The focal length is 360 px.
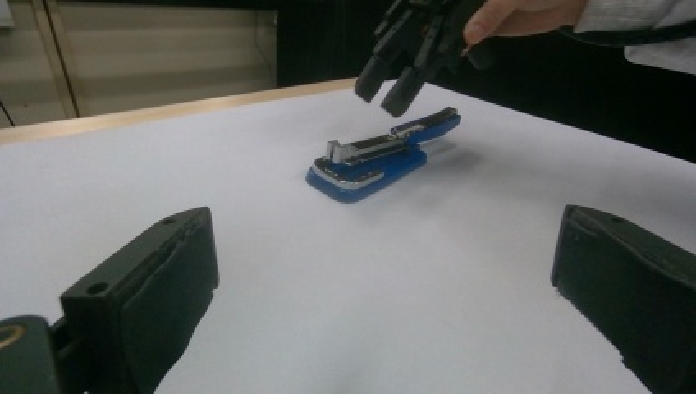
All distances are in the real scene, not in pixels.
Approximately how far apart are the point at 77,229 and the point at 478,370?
0.257m

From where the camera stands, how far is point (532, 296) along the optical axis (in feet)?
0.766

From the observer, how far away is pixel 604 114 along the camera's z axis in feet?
2.191

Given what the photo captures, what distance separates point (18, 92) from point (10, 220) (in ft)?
4.185

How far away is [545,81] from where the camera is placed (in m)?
0.717

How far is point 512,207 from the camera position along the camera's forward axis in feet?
1.078

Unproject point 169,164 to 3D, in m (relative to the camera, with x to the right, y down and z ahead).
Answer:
(-0.156, -0.028, 0.311)

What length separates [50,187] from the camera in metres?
0.261

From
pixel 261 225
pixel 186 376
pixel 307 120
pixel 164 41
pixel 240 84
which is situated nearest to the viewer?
pixel 186 376

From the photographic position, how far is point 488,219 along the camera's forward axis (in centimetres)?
30.6

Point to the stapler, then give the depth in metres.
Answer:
[370,160], 0.325 metres

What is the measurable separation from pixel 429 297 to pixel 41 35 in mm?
1455

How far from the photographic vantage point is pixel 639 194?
1.290ft

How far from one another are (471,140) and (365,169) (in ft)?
0.694

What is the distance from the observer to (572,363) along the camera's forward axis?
19.3 cm

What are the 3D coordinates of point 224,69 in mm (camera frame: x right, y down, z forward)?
(-538, -553, 1538)

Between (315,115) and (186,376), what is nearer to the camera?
(186,376)

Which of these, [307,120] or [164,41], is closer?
[307,120]
